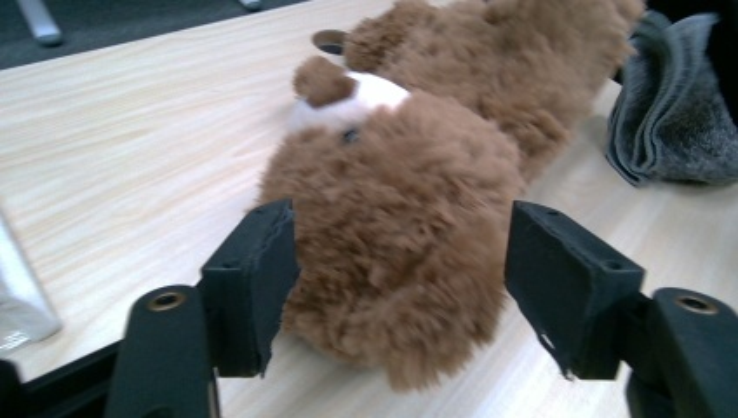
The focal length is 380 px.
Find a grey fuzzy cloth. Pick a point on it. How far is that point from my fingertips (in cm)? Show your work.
Where the fingertips would meet: pixel (401, 234), depth ≈ 11.4 cm
Grey fuzzy cloth: pixel (672, 126), depth ≈ 31.7 cm
Forward = object depth − fingertip depth = 31.7 − 11.4 = 20.3 cm
Right of the fingertips ≈ 24.8 cm
Down from the fingertips ≈ -7.8 cm
Distance = √(forward² + right² + down²) = √(20.3² + 24.8² + (-7.8)²) = 33.0 cm
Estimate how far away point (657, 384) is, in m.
0.061
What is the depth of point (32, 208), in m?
0.221
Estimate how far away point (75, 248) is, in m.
0.211
